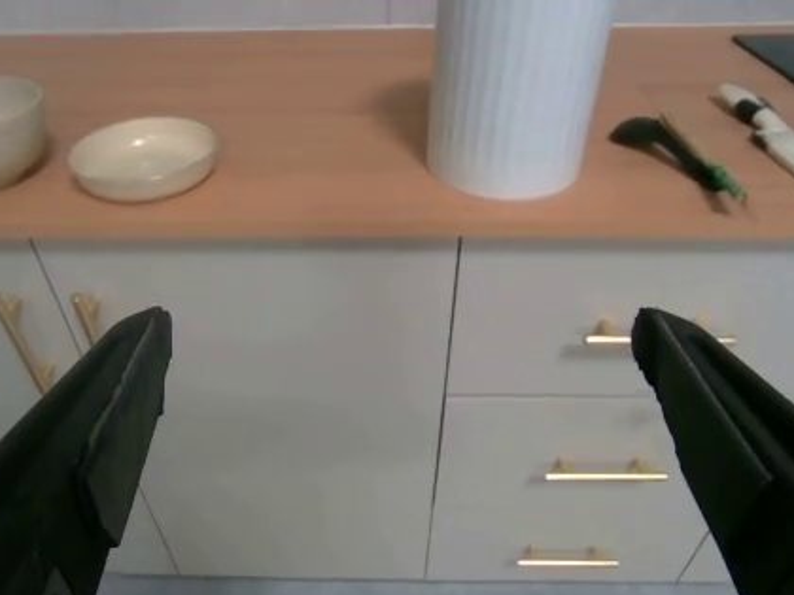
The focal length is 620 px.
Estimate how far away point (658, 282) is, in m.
0.545
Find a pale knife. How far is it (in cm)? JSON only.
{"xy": [789, 144], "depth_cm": 56.7}
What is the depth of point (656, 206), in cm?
51.3
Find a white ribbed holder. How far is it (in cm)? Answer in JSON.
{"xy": [518, 85], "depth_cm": 45.3}
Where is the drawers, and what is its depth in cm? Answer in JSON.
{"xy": [611, 408], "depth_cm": 66.5}
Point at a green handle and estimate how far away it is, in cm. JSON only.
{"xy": [721, 180], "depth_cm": 51.3}
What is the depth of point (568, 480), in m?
0.755
